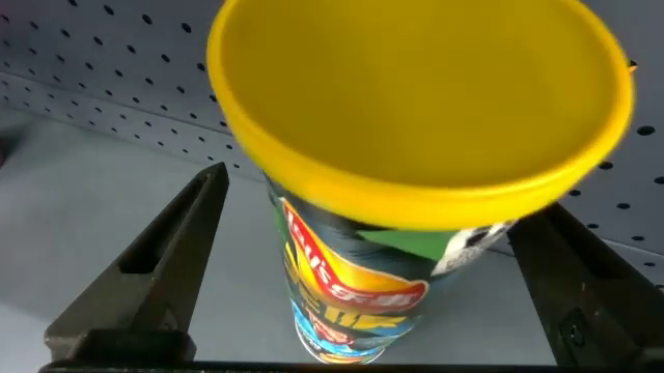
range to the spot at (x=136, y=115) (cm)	28.3
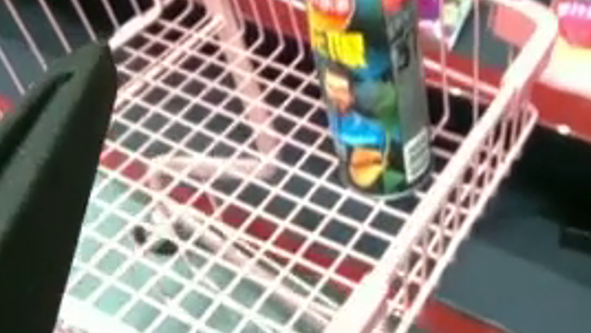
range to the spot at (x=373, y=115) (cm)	43.1
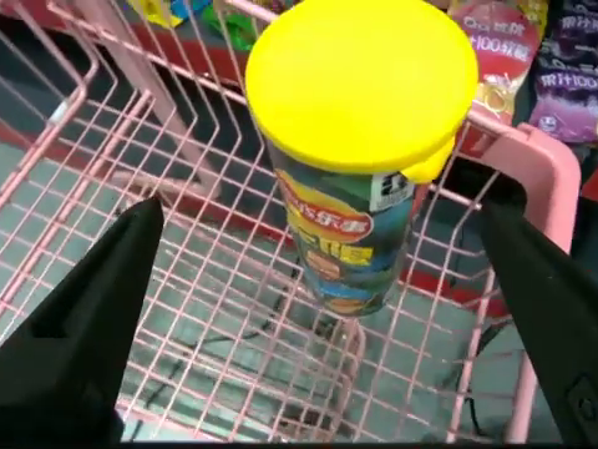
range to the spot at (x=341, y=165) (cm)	11.1
